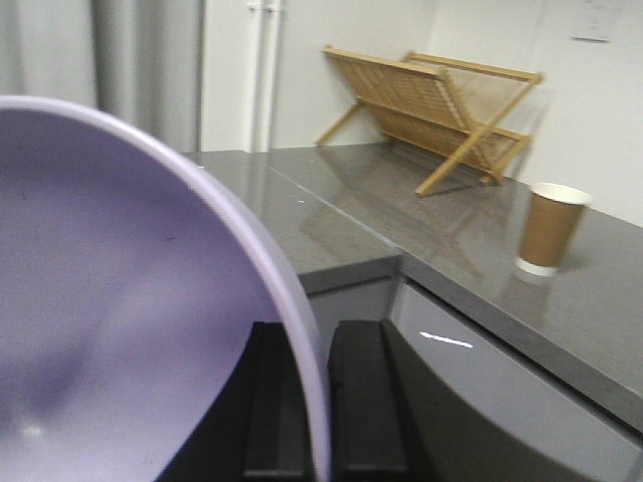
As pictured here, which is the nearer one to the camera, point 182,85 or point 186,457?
point 186,457

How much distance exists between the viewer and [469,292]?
73.1cm

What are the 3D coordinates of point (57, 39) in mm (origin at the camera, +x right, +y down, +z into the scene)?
(-541, -383, 1024)

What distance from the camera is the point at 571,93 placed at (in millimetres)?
1204

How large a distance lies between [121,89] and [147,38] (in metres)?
0.129

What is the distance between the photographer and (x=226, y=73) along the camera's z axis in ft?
4.048

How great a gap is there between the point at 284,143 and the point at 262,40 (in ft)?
0.924

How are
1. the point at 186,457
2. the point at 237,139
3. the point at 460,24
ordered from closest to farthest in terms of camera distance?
the point at 186,457
the point at 237,139
the point at 460,24

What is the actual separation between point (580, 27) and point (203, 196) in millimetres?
1322

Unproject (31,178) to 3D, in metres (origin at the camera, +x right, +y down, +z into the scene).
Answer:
(-0.073, -0.012, 0.127)

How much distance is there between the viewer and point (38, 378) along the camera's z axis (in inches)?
6.20

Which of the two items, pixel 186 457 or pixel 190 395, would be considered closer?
pixel 186 457

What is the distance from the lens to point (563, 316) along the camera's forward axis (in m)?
0.693

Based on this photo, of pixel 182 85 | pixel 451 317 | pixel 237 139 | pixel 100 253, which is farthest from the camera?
pixel 237 139

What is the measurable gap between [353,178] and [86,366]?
1055 mm

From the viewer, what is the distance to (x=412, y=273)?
2.704 feet

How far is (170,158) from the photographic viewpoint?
94 millimetres

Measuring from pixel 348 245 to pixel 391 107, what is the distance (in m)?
0.626

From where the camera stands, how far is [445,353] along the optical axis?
789mm

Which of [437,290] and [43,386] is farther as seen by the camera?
[437,290]

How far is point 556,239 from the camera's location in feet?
2.551

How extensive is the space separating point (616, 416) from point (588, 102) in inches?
32.49

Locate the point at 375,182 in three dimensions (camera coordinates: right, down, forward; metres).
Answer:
(0.123, -0.105, 1.176)
